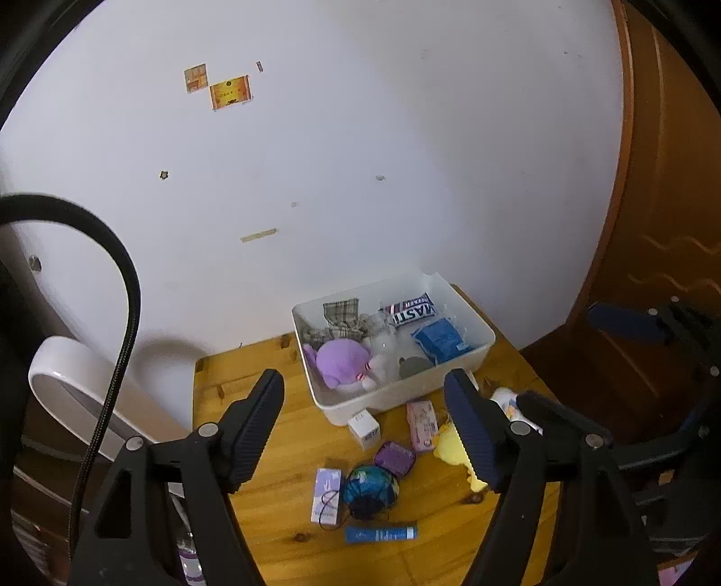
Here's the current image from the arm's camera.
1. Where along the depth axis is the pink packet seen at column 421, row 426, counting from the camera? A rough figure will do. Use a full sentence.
The depth at the pink packet seen at column 421, row 426 is 39 centimetres.
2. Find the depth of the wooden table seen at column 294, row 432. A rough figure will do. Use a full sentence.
The distance from the camera to the wooden table seen at column 294, row 432 is 42 centimetres.
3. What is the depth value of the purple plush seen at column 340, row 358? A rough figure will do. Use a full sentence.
From the viewpoint of this photo, the purple plush seen at column 340, row 358 is 46 centimetres away.
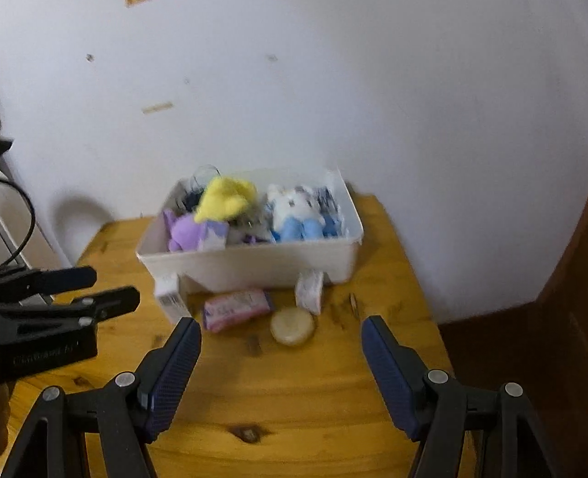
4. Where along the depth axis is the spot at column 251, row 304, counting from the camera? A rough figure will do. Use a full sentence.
The depth at the spot at column 251, row 304 is 35 centimetres.
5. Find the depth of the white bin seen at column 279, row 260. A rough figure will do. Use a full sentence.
The distance from the camera to the white bin seen at column 279, row 260 is 36 centimetres.
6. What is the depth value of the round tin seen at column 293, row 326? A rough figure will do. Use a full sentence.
From the viewpoint of this photo, the round tin seen at column 293, row 326 is 33 centimetres away.
